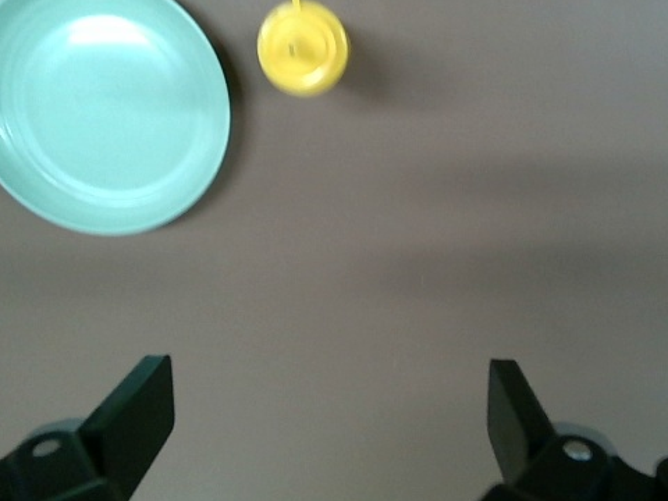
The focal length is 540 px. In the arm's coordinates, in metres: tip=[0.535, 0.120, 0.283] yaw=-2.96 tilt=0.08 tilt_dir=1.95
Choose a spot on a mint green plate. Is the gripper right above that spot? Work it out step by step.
Mint green plate: at (96, 110)
Spot straight below the gripper: (348, 179)
Offset right in the image ≈ -0.196 m
Offset up in the image ≈ 0.059 m
Image right, in the arm's axes = (cos(yaw), sin(yaw)) = (cos(-2.96), sin(-2.96)) = (-0.984, -0.181)
Image up, in the arm's axes = (-sin(yaw), cos(yaw)) = (0.181, -0.984)
Move = offset right × image right + offset up × image up = -0.196 × (-0.984, -0.181) + 0.059 × (0.181, -0.984) = (0.204, -0.023) m
Target = tip + move = (0.535, 0.120) + (0.204, -0.023) = (0.739, 0.097) m
Length of the move = √(0.204² + (-0.023)²) = 0.205 m
Lined up (within 0.02 m)? 0.205 ≥ 0.02, so no
